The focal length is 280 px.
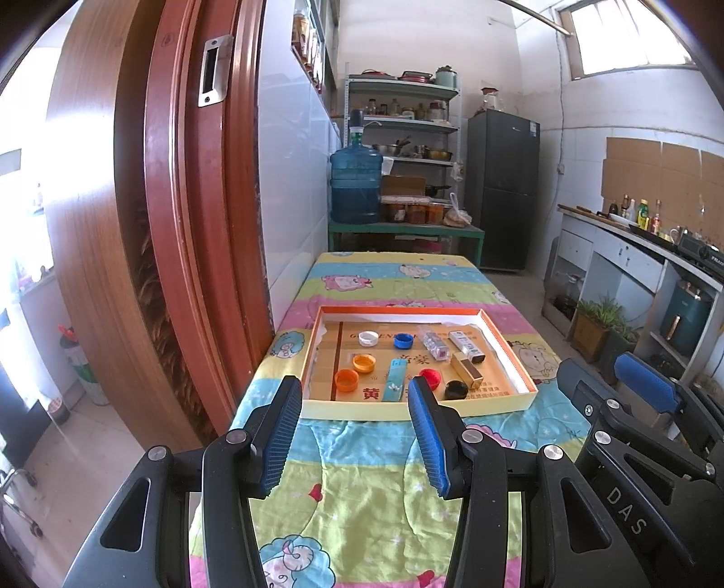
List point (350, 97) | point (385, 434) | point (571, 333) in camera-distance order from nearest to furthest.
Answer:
1. point (385, 434)
2. point (571, 333)
3. point (350, 97)

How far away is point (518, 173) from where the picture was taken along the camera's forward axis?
6.269ft

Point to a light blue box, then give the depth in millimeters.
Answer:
(394, 386), 338 millimeters

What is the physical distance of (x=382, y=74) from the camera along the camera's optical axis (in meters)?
1.761

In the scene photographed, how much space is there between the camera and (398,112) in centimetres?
215.0

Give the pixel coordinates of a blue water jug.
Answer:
(356, 188)

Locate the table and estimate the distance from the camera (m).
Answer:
(376, 480), 0.237 m

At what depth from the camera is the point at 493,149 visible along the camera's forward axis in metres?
1.833

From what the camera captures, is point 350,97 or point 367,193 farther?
point 350,97

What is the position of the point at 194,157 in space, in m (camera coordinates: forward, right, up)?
(0.264, -0.200, 0.188)

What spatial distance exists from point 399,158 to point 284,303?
206.2 centimetres

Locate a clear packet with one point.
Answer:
(435,345)

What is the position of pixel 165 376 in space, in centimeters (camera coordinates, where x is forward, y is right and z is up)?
(43.5, -36.7, -12.8)

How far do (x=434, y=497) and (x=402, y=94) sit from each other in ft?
9.450

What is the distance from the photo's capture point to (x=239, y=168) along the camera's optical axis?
29.7 centimetres

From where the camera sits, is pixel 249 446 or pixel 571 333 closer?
pixel 249 446

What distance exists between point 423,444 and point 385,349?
331mm

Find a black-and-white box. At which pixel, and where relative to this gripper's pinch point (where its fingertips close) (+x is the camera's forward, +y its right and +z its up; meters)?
(467, 346), offset (0.281, 0.174, -0.023)

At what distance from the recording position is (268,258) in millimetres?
440

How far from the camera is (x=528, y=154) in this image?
179.8 centimetres

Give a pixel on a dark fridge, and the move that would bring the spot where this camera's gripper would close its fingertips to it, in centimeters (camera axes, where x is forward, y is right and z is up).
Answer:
(502, 190), offset (187.3, 125.2, 105.7)

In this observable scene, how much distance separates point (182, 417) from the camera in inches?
19.21

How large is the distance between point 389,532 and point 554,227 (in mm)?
2643
